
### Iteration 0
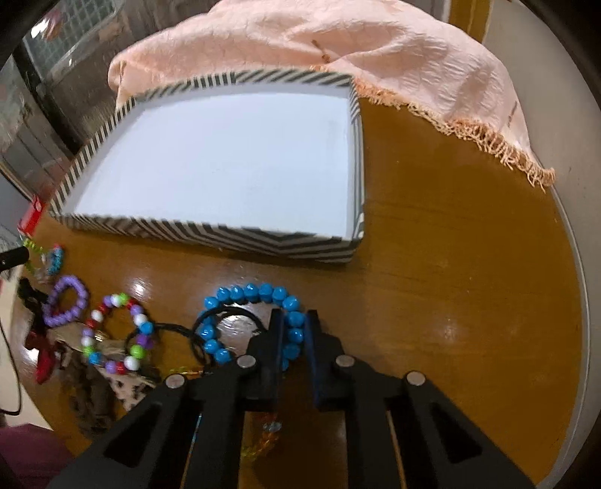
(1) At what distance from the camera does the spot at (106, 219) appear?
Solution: 13.6 centimeters.
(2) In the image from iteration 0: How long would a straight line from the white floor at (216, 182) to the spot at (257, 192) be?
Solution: 4.0 centimeters.

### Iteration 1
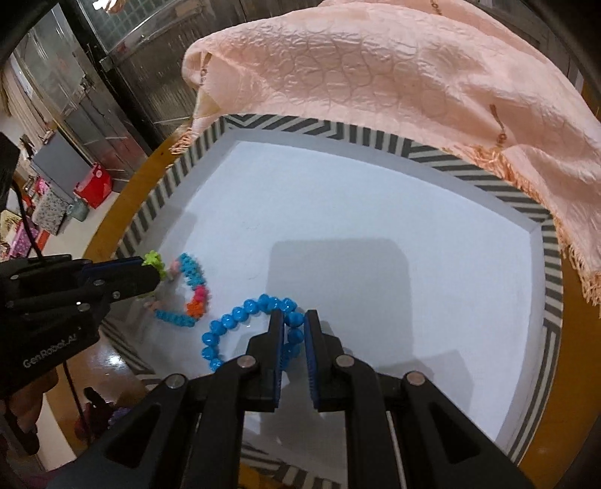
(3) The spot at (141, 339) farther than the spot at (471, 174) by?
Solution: 2.2 centimeters.
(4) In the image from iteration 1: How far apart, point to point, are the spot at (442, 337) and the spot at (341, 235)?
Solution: 9.7 centimeters.
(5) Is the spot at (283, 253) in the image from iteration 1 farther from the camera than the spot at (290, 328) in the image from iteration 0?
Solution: Yes.
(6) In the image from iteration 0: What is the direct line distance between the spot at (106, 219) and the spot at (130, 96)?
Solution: 29.7 centimeters.
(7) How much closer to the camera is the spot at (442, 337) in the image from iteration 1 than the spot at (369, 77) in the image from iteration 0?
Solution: 12.3 centimeters.
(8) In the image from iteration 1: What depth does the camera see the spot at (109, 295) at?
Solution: 9.9 centimeters.
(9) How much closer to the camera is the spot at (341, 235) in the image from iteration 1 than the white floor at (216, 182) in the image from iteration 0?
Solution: 2.4 centimeters.
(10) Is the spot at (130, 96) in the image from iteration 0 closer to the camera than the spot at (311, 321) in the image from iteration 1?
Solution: No.
